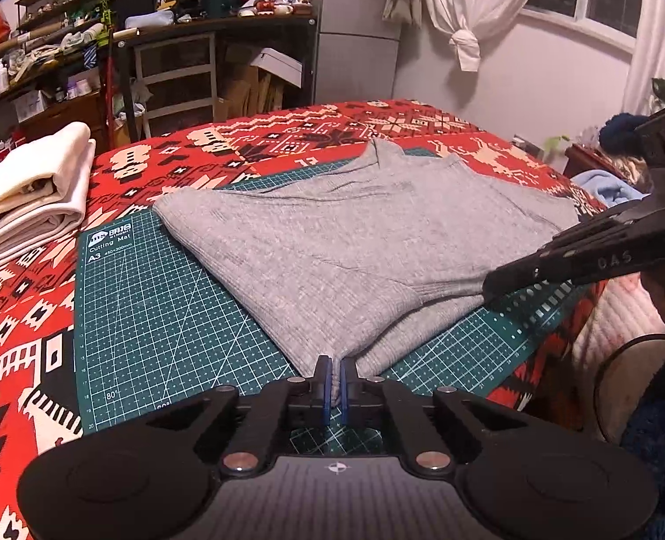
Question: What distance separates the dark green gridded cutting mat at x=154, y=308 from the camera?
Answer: 206 mm or so.

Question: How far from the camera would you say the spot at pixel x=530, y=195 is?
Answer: 373 mm.

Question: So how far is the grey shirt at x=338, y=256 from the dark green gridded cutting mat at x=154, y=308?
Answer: My estimate is 140 mm.

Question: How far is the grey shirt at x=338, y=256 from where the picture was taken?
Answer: Roughly 242 mm.

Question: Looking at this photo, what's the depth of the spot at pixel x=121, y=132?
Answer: Roughly 1361 mm from the viewpoint.

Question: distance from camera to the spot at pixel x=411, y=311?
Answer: Close to 212 mm.

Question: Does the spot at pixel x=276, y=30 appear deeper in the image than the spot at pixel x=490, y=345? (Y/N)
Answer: Y

